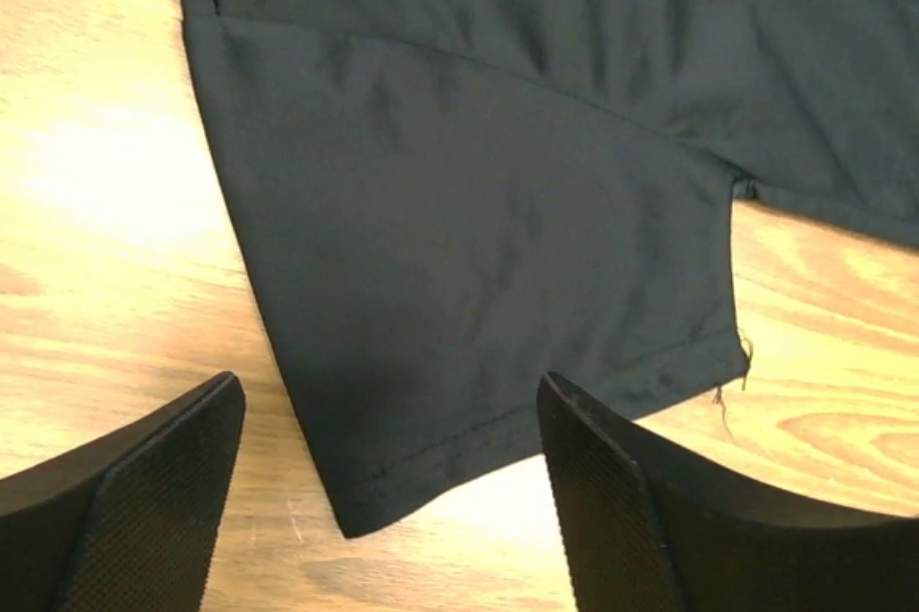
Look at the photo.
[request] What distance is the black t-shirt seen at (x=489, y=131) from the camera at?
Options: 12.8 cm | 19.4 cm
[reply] 19.4 cm
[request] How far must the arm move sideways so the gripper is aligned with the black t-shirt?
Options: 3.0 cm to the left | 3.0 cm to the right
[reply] 3.0 cm to the right
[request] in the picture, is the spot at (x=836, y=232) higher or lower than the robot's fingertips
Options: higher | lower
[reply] higher
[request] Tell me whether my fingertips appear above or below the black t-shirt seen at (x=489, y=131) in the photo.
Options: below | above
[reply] below
